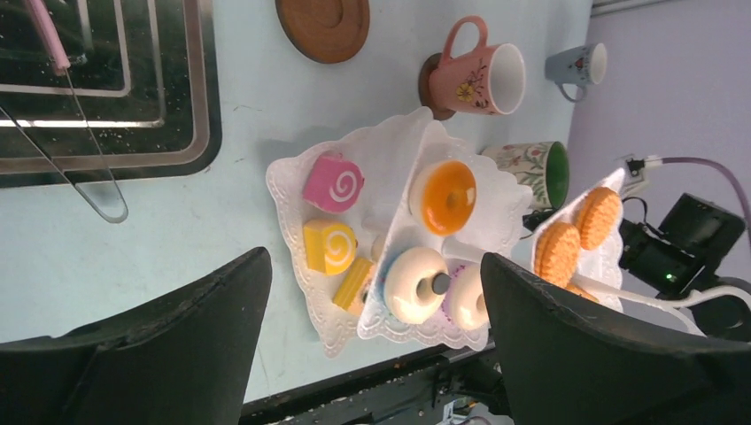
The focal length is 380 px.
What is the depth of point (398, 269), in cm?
32.5
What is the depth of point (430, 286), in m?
0.34
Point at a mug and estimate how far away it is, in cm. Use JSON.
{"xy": [478, 80], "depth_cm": 43.6}
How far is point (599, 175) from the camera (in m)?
0.85
